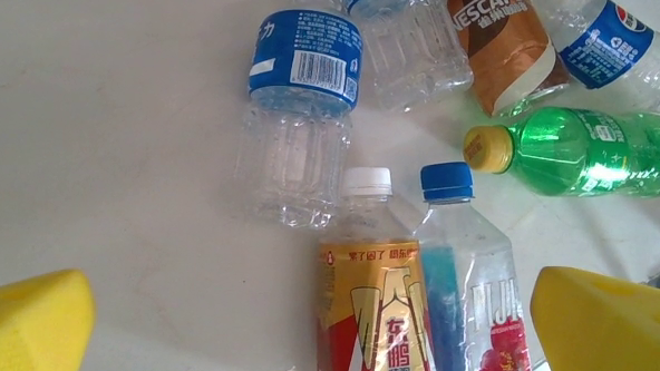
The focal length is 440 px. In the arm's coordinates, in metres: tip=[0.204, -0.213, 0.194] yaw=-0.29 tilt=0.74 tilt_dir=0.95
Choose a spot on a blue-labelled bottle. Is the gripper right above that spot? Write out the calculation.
Blue-labelled bottle: pixel (304, 74)
Where the gripper would land: (226, 258)
Offset right in the picture ~ 0.032 m
Offset up in the picture ~ 0.096 m
Picture right, in the arm's axes = (cos(yaw), sin(yaw)) = (cos(-0.29), sin(-0.29)) = (0.958, -0.286)
Picture up, in the arm's axes = (-sin(yaw), cos(yaw)) = (0.286, 0.958)
Move = offset right * picture right + offset up * picture up = 0.032 * (0.958, -0.286) + 0.096 * (0.286, 0.958) = (0.058, 0.083) m
Goal = tip + move = (0.204, -0.213) + (0.058, 0.083) = (0.262, -0.130) m
Distance to move = sqrt(0.058**2 + 0.083**2) = 0.101 m
Lined up (within 0.02 m)? 0.101 >= 0.02, so no
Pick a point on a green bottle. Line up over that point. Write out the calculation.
Green bottle: pixel (566, 152)
Where the gripper would land: (226, 258)
Offset right in the picture ~ 0.203 m
Offset up in the picture ~ 0.061 m
Picture right, in the arm's axes = (cos(yaw), sin(yaw)) = (cos(-0.29), sin(-0.29)) = (0.958, -0.286)
Picture up, in the arm's axes = (-sin(yaw), cos(yaw)) = (0.286, 0.958)
Move = offset right * picture right + offset up * picture up = 0.203 * (0.958, -0.286) + 0.061 * (0.286, 0.958) = (0.212, 0.000) m
Goal = tip + move = (0.204, -0.213) + (0.212, 0.000) = (0.416, -0.213) m
Distance to move = sqrt(0.212**2 + 0.000**2) = 0.212 m
Lined up before the move (within 0.02 m)? 0.212 >= 0.02, so no
